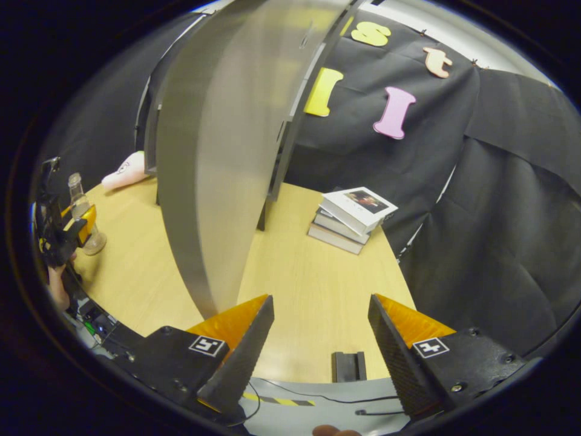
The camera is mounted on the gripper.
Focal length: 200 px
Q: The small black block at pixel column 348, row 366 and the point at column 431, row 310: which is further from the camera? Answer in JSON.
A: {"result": "point at column 431, row 310"}
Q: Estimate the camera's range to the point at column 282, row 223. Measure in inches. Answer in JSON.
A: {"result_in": 21.2}
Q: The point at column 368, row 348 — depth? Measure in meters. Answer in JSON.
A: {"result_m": 0.264}
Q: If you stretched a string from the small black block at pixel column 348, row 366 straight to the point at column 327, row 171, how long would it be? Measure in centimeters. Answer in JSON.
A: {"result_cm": 74.0}
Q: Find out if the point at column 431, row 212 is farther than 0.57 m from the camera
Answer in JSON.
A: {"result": true}
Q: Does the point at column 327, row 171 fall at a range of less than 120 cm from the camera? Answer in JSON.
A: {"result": true}
